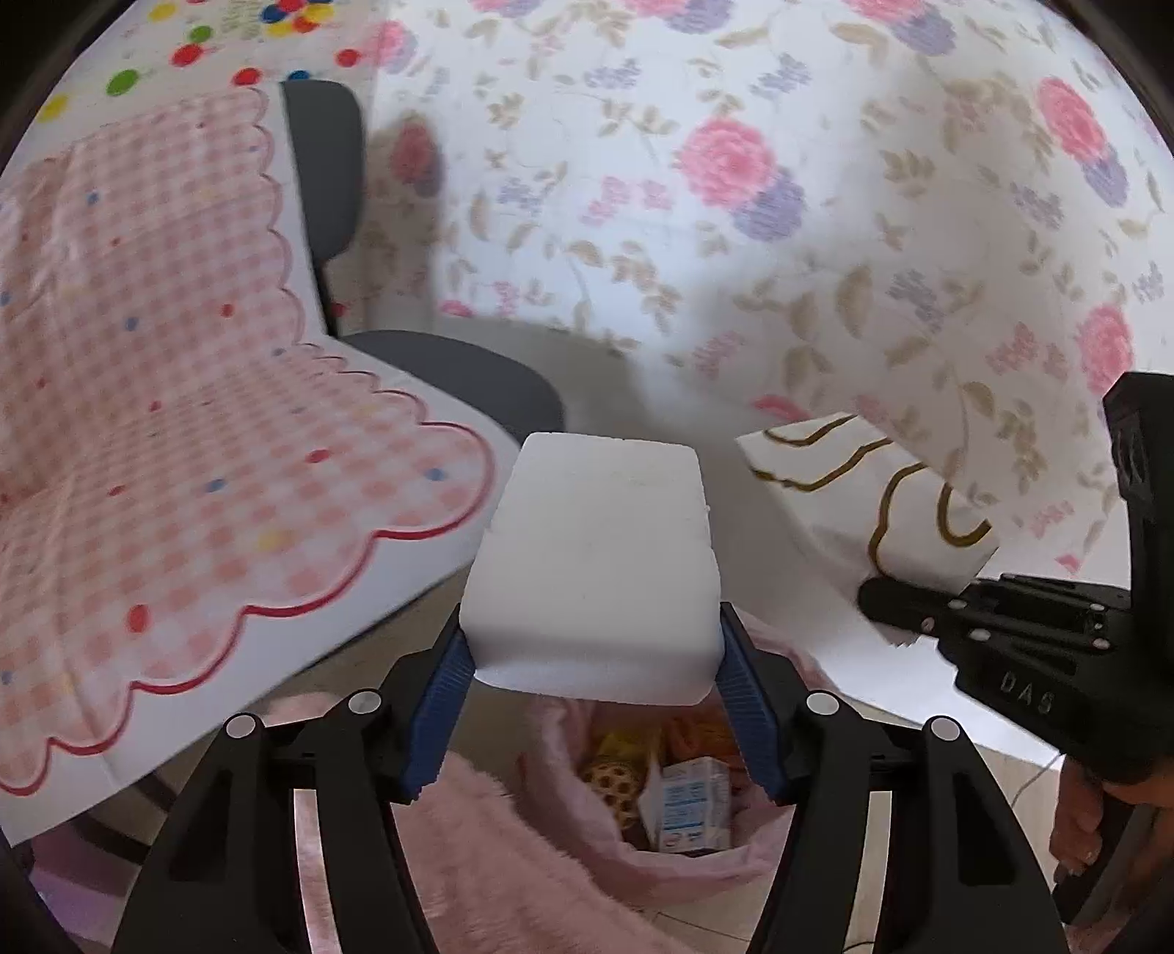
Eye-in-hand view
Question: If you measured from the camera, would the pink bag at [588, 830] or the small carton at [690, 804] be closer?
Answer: pink bag

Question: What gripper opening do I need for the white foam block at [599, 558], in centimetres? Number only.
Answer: 6.5

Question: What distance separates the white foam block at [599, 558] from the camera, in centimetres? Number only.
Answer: 11.8

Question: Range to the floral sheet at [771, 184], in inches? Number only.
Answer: 14.2

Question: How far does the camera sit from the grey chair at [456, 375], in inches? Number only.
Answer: 13.0

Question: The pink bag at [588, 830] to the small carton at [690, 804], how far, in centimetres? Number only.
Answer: 17.5

